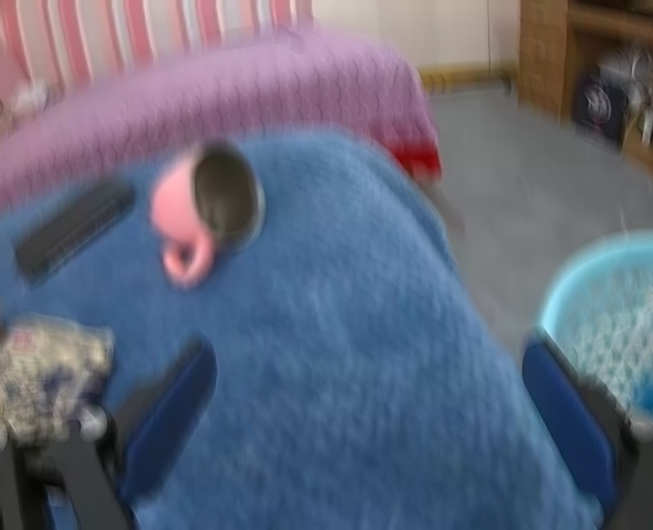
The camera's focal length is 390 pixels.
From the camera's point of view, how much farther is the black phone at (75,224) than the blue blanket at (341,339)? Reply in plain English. 0.133m, approximately.
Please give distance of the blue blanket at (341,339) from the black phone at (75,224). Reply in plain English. Just about 0.311m.
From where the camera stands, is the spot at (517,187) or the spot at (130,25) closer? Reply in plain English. It's the spot at (517,187).
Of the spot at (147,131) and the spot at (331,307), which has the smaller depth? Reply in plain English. Closer: the spot at (331,307)
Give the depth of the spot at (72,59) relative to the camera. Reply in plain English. Approximately 2.187m.
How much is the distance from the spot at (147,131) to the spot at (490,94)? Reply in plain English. ~2.035m
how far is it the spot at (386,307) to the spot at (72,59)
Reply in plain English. Close to 3.148m.
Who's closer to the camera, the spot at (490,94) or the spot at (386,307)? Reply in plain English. That would be the spot at (386,307).
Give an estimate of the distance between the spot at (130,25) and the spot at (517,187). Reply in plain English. 2.695m
